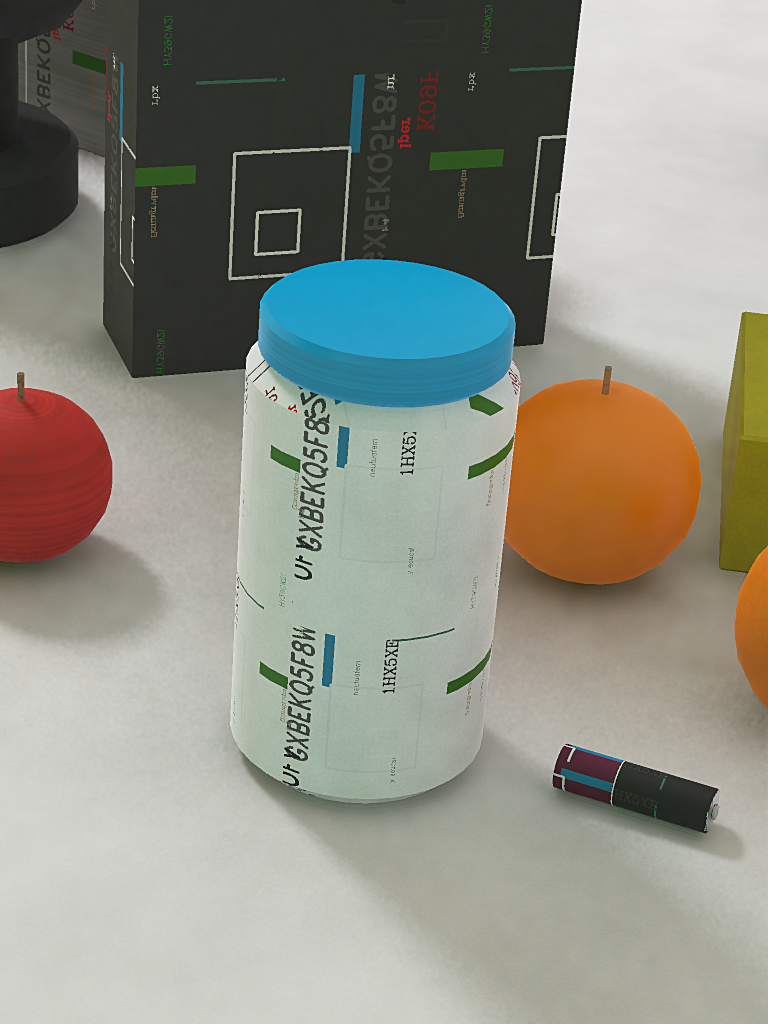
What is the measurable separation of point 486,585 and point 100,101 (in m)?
0.560

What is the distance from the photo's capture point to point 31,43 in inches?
46.52

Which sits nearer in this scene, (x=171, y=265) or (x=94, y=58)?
(x=171, y=265)

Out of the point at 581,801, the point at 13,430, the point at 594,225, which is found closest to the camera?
the point at 581,801

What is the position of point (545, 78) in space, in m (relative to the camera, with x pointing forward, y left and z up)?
(0.951, -0.067, 0.179)

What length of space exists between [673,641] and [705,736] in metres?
0.058

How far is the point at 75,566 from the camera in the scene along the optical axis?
0.820 meters

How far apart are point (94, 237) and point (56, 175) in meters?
0.034

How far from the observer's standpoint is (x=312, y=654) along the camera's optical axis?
67.7 centimetres

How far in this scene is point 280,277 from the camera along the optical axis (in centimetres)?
95.5

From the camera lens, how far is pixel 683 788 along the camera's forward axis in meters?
0.702

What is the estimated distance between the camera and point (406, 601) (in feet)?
2.186

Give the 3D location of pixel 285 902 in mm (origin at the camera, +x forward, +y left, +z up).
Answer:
(662, 28, -113)

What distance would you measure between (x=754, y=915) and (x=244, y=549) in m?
0.185

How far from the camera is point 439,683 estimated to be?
687 mm

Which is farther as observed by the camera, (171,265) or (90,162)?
(90,162)

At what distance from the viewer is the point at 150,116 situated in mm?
902

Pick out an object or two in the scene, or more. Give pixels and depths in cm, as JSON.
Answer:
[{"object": "jar", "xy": [371, 526], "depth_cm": 65.3}]
